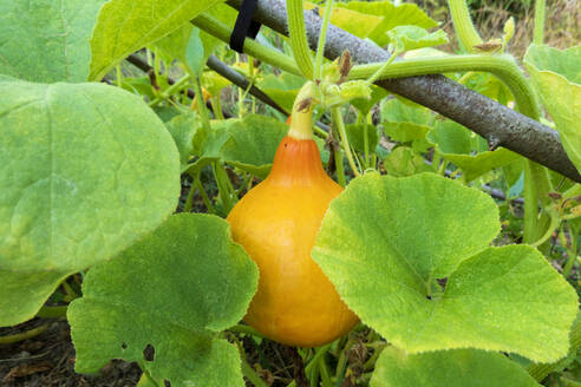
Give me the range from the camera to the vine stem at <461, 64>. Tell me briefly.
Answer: It's roughly 60 cm from the lens.
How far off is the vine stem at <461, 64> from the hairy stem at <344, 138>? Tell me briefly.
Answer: Straight line: 12 cm.
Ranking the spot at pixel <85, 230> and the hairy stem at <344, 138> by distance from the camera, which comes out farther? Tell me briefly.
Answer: Probably the hairy stem at <344, 138>.
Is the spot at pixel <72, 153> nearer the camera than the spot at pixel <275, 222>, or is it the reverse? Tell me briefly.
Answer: The closer one is the spot at pixel <72, 153>.
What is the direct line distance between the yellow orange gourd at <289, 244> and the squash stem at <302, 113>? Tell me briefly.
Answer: Estimated: 13 cm.
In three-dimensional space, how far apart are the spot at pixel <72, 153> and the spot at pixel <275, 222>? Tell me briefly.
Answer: Looks like 20 cm.
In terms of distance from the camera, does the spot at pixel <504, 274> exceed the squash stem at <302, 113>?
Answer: No.
